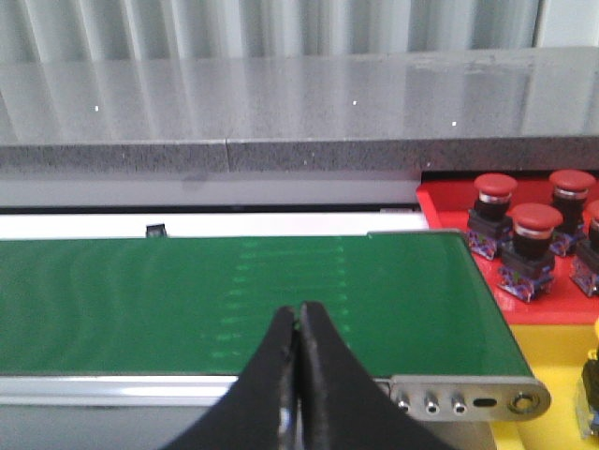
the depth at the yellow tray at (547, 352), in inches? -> I'd estimate 13.0 in.
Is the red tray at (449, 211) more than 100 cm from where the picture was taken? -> Nope.
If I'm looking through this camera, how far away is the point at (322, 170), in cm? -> Its depth is about 52.8 cm.
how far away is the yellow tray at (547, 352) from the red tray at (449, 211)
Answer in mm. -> About 236 mm apart.
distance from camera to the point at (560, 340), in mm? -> That's 329 mm.
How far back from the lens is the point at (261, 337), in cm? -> Close to 27.7 cm.
